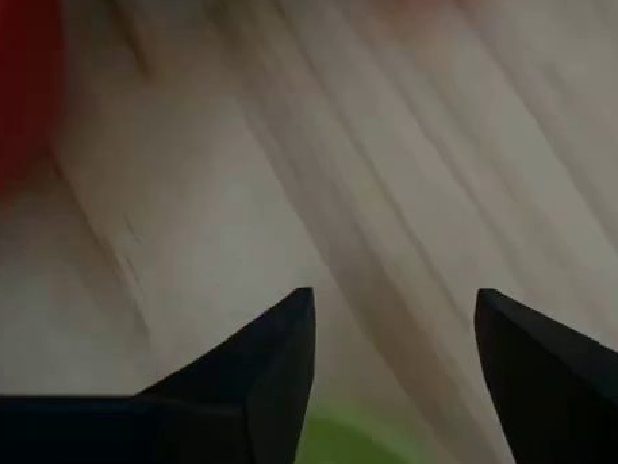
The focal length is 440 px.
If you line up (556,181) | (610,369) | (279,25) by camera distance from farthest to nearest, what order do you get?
1. (279,25)
2. (556,181)
3. (610,369)

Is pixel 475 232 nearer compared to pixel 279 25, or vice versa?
pixel 475 232

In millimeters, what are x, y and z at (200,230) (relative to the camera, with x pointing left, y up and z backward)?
(63, 1, -266)

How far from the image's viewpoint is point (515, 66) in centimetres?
24.2

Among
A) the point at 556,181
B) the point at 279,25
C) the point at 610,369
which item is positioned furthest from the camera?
the point at 279,25

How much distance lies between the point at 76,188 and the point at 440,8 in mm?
245

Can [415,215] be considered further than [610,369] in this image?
Yes

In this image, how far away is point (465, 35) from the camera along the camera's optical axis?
0.815 feet

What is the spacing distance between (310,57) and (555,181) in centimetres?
16.0

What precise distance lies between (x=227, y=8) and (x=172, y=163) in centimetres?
10.1

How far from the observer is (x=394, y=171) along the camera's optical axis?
25.0 cm

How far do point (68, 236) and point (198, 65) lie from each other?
0.130 m

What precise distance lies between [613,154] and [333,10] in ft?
0.602

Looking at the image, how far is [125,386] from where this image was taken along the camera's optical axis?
267 millimetres

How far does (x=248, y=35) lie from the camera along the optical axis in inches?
10.64

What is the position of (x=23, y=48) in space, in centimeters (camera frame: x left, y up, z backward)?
(11.9, 7.8, -19.6)

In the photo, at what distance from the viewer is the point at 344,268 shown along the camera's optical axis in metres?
0.251

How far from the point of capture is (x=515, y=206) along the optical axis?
0.237 m

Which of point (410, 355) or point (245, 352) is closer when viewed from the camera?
point (245, 352)

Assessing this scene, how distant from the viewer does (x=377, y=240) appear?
0.815 ft

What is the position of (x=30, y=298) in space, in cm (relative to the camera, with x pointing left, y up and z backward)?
(16.7, -4.0, -28.1)

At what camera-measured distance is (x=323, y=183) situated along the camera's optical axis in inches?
10.08

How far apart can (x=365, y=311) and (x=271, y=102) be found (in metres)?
0.135
